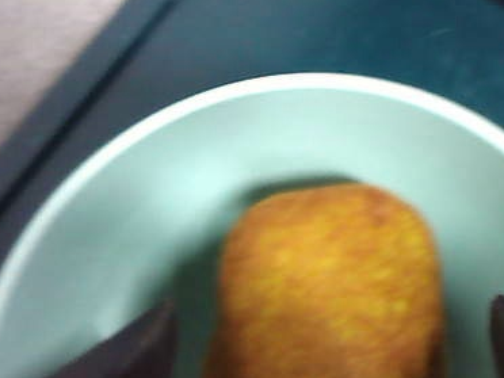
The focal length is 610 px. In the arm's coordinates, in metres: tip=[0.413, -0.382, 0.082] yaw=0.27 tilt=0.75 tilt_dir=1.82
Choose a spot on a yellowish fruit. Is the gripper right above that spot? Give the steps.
Yellowish fruit: at (328, 358)
Spot straight below the gripper: (340, 316)
Offset right in the image ≈ -0.002 m
Offset up in the image ≈ -0.008 m
Image right, in the arm's axes = (cos(yaw), sin(yaw)) = (cos(0.27), sin(0.27)) = (0.964, 0.267)
Image up, in the arm's axes = (-sin(yaw), cos(yaw)) = (-0.267, 0.964)
Move = offset right * image right + offset up * image up = -0.002 * (0.964, 0.267) + (-0.008) * (-0.267, 0.964) = (0.000, -0.008) m
Target = tip + move = (0.413, -0.382) + (0.000, -0.008) = (0.413, -0.390) m
Length of the move = sqrt(0.000^2 + (-0.008)^2) = 0.008 m
Lined up (within 0.02 m)? 0.008 < 0.02, so yes
